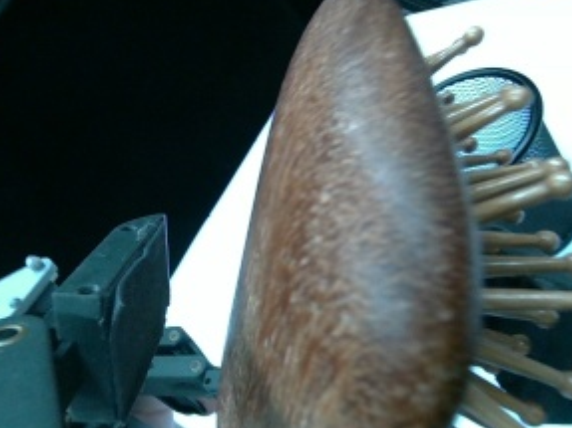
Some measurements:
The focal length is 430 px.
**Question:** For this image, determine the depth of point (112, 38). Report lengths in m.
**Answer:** about 1.19 m

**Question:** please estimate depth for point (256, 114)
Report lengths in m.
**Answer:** about 1.54 m

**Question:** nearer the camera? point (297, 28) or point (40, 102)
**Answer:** point (40, 102)

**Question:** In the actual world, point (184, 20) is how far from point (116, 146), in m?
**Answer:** about 0.43 m

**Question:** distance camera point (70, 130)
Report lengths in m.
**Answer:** about 1.19 m

